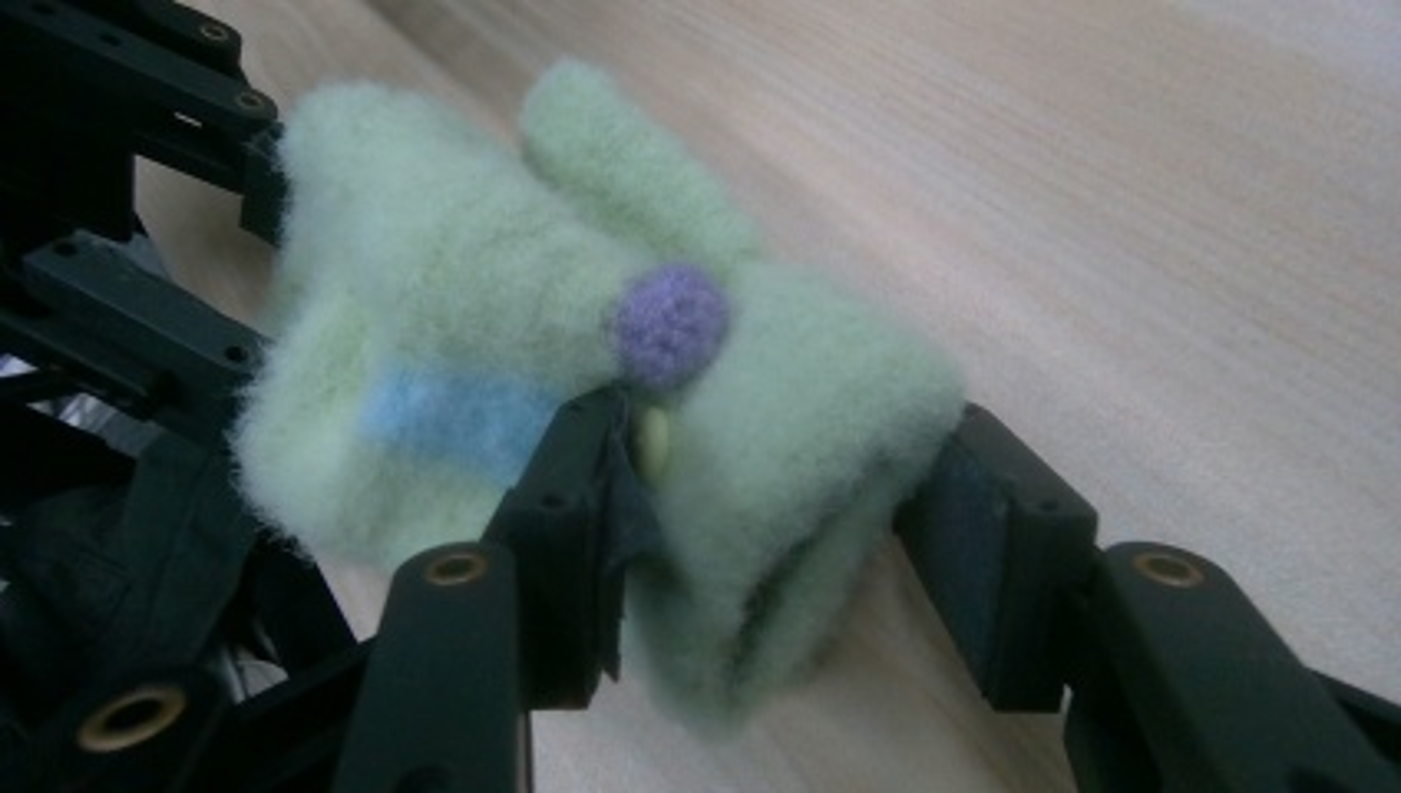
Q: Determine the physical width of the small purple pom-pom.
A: 1.6 centimetres
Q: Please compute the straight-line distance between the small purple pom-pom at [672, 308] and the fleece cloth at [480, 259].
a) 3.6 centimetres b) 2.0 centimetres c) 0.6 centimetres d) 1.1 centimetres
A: a
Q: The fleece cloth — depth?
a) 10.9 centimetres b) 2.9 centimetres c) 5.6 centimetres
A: a
